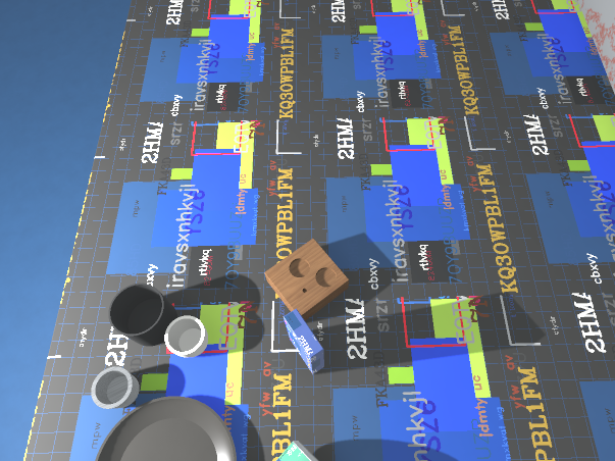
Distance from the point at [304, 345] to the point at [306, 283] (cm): 12.6
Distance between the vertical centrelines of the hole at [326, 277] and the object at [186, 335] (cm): 19.7
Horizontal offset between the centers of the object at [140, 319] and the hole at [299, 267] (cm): 21.2
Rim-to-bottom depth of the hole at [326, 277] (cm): 0.5
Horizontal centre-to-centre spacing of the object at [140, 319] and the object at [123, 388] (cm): 9.4
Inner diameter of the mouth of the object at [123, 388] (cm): 4.0
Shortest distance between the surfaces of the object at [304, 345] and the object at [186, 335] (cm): 10.6
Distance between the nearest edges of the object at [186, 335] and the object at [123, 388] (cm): 5.4
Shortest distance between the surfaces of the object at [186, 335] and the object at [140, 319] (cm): 0.5
